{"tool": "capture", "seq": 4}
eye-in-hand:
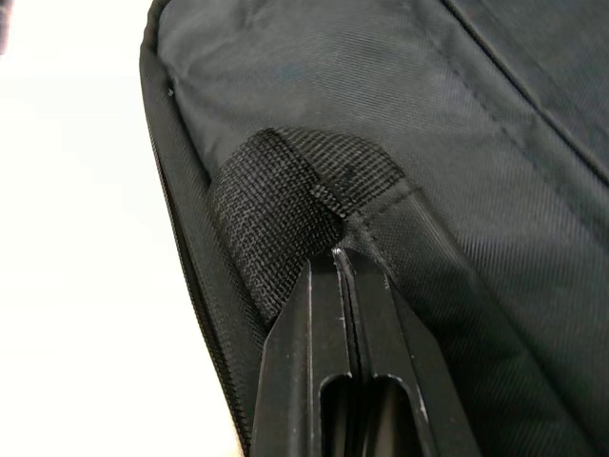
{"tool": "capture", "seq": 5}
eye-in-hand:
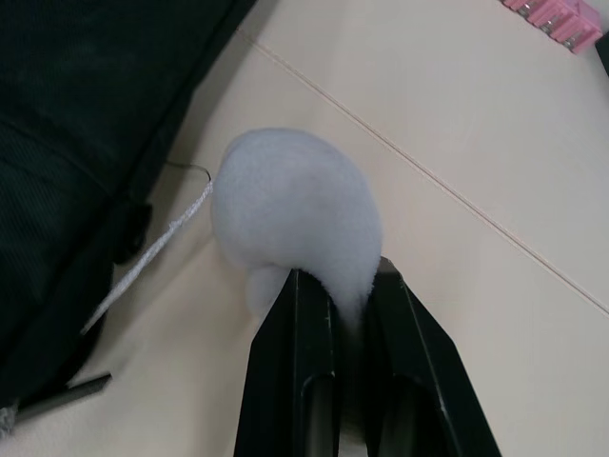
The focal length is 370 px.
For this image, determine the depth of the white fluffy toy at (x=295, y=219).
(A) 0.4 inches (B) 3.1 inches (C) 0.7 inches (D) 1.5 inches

(B)

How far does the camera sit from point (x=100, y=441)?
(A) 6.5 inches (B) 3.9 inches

(B)

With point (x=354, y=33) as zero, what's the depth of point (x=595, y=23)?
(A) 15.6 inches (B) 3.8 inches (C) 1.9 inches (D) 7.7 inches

(B)

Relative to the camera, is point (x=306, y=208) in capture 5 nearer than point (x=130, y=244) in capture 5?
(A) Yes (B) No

(A)

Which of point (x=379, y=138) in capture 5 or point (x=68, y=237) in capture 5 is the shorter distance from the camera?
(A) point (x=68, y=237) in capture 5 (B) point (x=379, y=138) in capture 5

(A)

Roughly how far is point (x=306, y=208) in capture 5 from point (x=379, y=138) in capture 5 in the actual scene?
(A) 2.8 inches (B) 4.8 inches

(B)

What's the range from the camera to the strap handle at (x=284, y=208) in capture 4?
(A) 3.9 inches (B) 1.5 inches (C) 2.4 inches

(A)

